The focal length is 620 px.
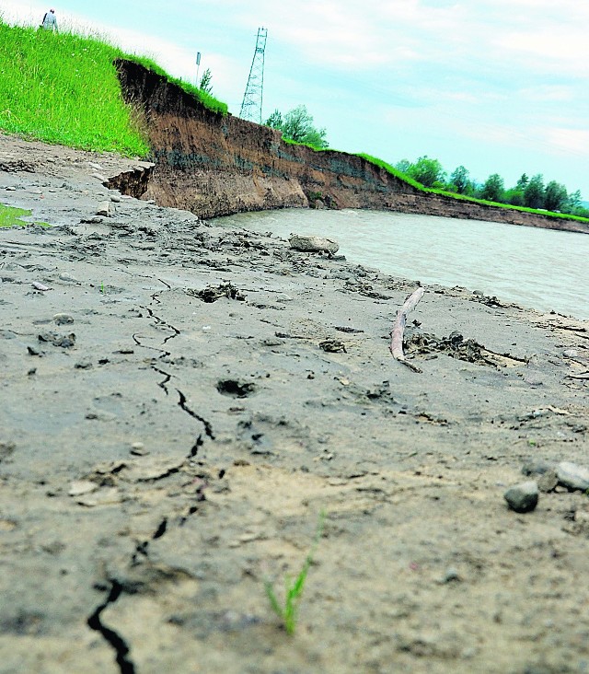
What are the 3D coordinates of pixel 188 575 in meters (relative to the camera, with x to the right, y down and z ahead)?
(-0.26, 0.59, 1.53)

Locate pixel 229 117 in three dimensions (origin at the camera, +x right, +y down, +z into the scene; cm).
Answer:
(-247, -837, 2373)

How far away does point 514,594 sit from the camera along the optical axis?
5.03 ft

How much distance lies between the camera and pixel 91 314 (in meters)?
3.82

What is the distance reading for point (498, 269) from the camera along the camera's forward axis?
40.8 feet

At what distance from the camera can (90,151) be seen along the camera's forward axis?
42.9ft

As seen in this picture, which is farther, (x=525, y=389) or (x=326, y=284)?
(x=326, y=284)

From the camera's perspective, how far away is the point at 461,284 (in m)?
9.48

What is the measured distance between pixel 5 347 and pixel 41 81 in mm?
14303

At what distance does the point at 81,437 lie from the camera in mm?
2188

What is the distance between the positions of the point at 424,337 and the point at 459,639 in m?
3.15

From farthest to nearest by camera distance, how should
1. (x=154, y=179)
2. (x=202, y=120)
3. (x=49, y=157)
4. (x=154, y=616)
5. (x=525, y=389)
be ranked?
1. (x=202, y=120)
2. (x=154, y=179)
3. (x=49, y=157)
4. (x=525, y=389)
5. (x=154, y=616)

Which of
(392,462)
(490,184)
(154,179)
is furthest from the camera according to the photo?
(490,184)

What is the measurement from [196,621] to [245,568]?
210mm

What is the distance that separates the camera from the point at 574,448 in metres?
2.57

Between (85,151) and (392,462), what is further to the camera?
(85,151)

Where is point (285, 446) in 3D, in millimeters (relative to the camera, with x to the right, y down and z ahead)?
(-33, 410, 2340)

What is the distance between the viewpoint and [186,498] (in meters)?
1.88

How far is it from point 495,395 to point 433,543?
1.81 metres

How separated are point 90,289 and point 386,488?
312 cm

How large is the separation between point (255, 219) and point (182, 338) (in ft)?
56.8

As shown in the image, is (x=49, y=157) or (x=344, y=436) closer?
(x=344, y=436)

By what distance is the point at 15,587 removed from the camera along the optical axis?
1431 millimetres
